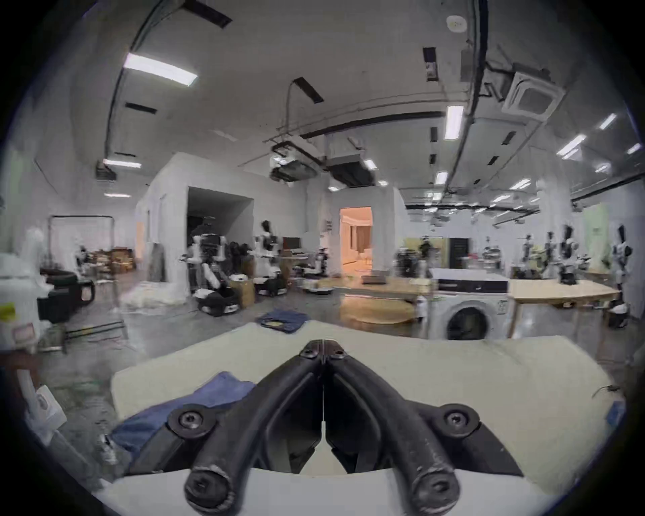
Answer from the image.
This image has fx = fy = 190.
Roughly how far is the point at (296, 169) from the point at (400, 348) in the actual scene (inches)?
About 228.4 inches
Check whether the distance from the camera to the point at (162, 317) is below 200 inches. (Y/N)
Y
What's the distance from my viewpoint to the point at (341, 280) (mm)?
About 1787 millimeters
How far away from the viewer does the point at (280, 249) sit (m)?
About 5.618 meters
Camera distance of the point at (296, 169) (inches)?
About 217.0 inches
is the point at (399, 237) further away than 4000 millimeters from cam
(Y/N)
Y
